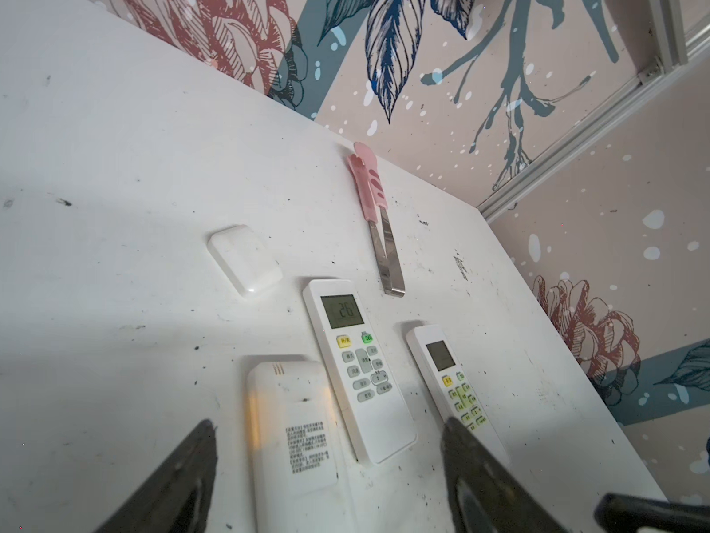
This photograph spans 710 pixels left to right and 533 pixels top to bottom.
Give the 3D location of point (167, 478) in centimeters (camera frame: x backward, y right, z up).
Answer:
(-6.6, -4.4, -4.6)

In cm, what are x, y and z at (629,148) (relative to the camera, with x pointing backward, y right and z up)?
(-67.3, 56.4, 23.0)

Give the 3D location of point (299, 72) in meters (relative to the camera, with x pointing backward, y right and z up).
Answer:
(-0.442, -0.085, 0.275)

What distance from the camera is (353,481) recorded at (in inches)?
7.69

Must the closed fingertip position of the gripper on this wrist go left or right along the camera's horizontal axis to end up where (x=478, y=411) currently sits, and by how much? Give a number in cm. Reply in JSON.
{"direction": "right", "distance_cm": 12.3}

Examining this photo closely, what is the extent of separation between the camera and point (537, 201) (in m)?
0.79

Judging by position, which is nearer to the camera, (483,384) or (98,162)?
(98,162)

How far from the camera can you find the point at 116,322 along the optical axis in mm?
152

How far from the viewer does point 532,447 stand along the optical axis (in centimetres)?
35.5

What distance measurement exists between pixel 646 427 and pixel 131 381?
0.83 meters

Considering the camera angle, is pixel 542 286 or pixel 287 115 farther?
pixel 542 286

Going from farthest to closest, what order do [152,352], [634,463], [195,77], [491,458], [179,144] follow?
[634,463] > [195,77] > [179,144] > [152,352] > [491,458]

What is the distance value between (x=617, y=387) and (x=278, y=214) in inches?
29.00

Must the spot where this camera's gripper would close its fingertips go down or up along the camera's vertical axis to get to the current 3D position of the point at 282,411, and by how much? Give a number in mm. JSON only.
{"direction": "down", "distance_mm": 28}

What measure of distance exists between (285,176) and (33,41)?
22.4 centimetres

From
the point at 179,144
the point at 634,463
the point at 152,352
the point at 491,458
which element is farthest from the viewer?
the point at 634,463

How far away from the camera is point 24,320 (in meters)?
0.13

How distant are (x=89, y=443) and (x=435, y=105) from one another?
63.4 centimetres

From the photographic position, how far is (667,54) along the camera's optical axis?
0.59m

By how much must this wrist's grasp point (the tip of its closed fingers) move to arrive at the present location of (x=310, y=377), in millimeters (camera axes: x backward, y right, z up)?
(-99, -20, -18)

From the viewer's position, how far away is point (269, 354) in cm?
20.3

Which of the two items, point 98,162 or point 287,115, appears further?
point 287,115

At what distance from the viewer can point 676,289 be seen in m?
0.60

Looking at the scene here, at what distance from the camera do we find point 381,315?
0.31 meters

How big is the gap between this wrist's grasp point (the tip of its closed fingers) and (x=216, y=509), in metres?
0.09

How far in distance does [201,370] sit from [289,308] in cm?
8.1

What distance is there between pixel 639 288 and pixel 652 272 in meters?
0.04
